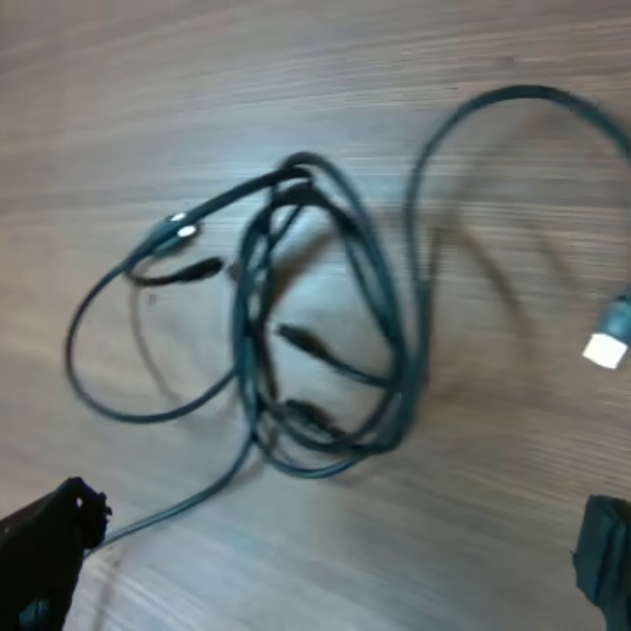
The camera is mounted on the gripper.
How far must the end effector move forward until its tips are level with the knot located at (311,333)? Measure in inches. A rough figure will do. 9 inches
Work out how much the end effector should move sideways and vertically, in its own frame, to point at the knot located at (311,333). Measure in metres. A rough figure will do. left: 0.02 metres, then down: 0.08 metres
